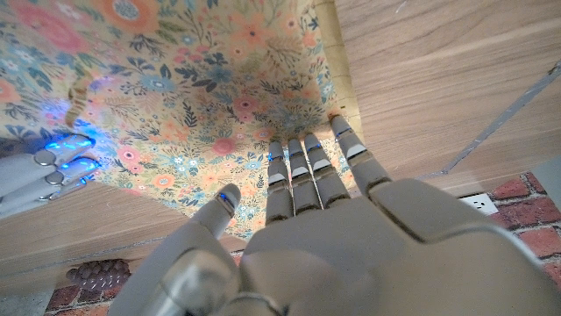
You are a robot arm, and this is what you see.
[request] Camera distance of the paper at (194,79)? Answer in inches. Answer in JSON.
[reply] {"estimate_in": 4.6}
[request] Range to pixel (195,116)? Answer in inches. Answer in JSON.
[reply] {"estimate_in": 5.4}
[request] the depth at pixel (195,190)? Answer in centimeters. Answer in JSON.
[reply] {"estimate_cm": 19.3}
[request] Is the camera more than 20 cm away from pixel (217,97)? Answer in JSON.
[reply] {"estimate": false}
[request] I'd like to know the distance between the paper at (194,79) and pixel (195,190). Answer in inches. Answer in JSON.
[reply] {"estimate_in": 4.3}
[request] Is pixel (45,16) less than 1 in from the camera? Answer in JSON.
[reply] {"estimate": false}
